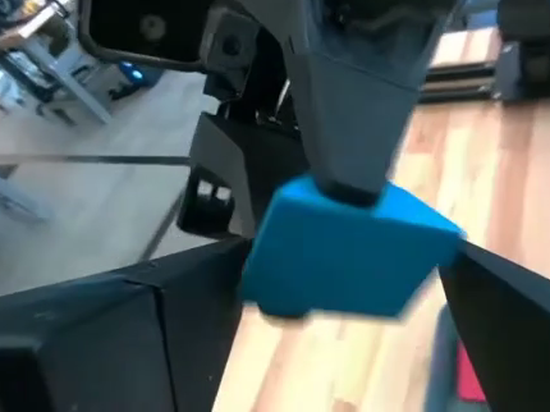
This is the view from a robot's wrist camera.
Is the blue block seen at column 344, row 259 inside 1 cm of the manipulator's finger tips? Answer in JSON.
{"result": false}
